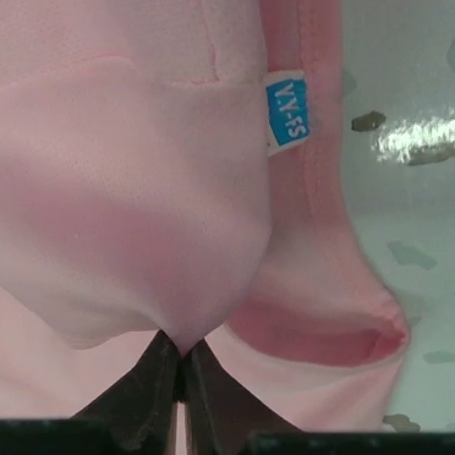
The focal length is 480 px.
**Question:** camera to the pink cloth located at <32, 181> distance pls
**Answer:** 6.5 inches.

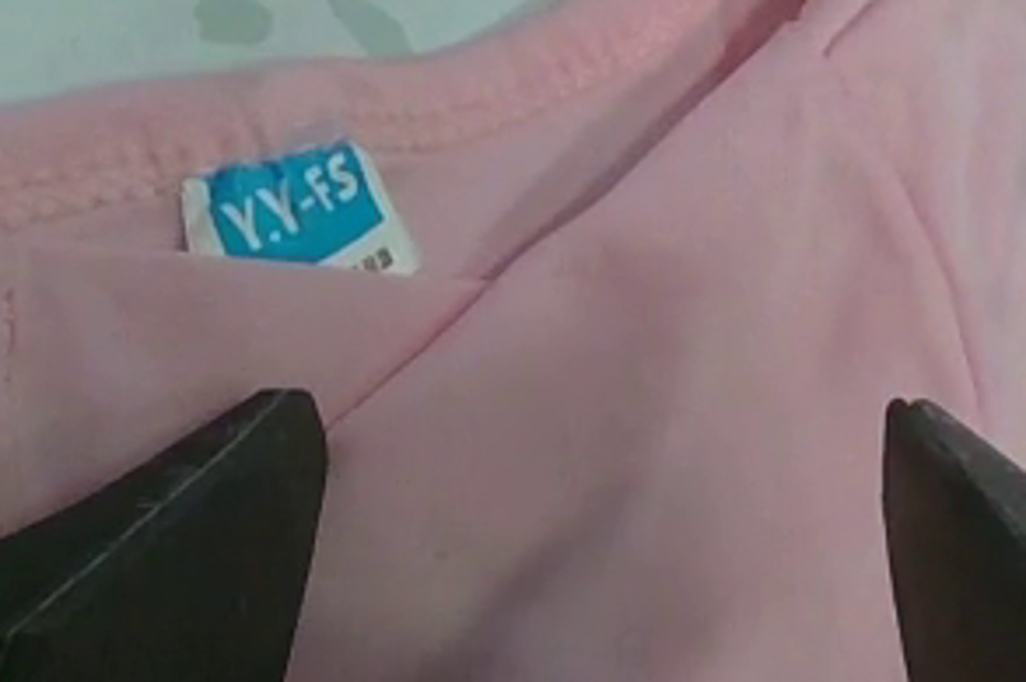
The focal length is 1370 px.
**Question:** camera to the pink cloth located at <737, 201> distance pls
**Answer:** 7.4 inches.

